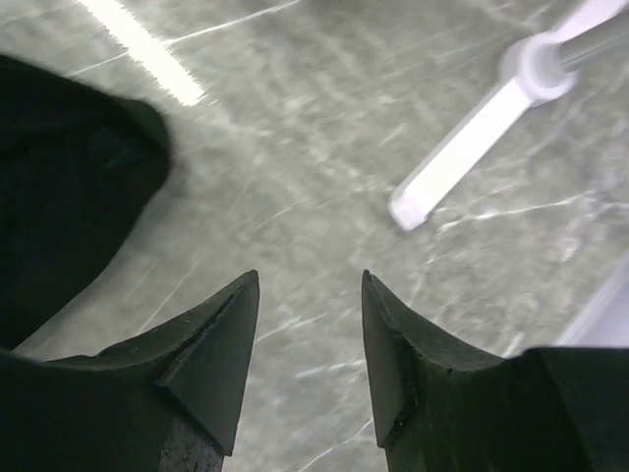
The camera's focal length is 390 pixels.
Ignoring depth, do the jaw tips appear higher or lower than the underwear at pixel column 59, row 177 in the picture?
Lower
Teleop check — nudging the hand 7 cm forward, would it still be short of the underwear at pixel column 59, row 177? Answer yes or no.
Yes
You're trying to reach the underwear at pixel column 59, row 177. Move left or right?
left
